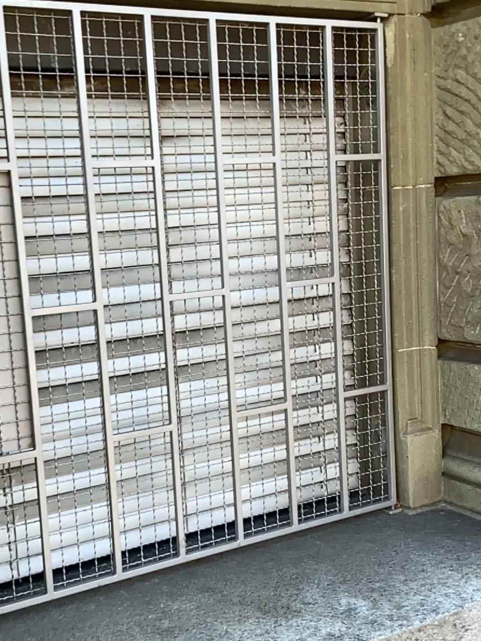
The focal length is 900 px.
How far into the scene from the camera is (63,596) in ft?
7.63

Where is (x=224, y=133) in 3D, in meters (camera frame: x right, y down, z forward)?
(-0.05, -0.55, 2.66)

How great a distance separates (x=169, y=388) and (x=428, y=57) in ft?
4.15

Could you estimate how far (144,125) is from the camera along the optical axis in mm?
2519

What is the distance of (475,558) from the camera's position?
248 centimetres

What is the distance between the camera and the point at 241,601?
228cm

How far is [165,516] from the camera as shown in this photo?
8.28ft

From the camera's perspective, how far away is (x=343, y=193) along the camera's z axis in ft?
9.35

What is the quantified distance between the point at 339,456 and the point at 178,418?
0.65 m

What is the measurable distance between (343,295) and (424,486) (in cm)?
67

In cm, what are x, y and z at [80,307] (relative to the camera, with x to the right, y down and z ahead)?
(-44, -3, 245)

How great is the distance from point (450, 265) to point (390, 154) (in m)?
0.39

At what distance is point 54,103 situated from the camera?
236 cm

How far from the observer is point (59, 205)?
7.88ft

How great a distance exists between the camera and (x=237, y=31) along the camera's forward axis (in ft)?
8.43

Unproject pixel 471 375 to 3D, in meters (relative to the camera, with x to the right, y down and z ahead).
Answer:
(0.70, 0.17, 2.77)

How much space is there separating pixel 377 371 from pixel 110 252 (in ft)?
3.33
